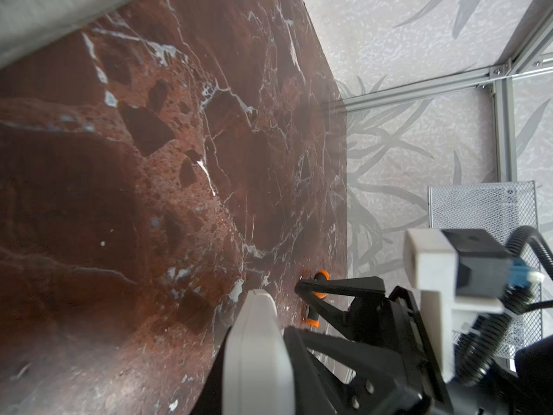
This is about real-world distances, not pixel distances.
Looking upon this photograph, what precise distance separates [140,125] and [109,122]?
1.6 centimetres

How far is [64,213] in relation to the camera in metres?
0.088

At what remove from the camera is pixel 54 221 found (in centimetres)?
8.5

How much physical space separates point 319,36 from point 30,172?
21.61 inches

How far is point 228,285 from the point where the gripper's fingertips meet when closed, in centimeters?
9.5

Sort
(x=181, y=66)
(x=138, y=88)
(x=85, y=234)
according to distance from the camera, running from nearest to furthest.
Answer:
(x=85, y=234) < (x=138, y=88) < (x=181, y=66)

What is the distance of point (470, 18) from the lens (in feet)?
1.530

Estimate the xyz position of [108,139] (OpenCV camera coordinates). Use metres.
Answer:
(-0.077, -0.029, 0.103)

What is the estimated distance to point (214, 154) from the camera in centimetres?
17.0

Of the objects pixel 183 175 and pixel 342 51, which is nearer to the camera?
pixel 183 175

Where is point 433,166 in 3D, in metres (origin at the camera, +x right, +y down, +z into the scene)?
(0.432, -0.106, 0.666)

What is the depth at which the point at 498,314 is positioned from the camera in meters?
0.152

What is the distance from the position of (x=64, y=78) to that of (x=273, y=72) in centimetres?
21.4

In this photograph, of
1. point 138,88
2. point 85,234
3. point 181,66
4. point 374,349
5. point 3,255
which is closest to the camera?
point 3,255

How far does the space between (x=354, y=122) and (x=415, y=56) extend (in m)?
0.221

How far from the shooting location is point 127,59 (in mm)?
111

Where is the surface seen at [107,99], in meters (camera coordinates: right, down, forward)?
(-0.078, -0.046, 0.102)

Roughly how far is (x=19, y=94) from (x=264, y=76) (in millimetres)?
205

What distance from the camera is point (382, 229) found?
71.2 centimetres

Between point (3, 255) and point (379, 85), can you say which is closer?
point (3, 255)

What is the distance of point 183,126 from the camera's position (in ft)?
0.469

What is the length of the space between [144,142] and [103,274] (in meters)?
0.063

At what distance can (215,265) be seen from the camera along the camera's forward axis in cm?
16.9

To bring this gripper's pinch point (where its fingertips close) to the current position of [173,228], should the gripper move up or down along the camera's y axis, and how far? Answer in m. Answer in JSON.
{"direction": "up", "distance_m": 0.039}

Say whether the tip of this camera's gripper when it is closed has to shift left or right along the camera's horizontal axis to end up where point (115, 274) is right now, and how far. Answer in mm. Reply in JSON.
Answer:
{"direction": "left", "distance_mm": 70}

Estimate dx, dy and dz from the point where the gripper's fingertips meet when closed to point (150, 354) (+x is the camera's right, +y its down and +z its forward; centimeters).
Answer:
(-6.2, 2.3, 2.7)
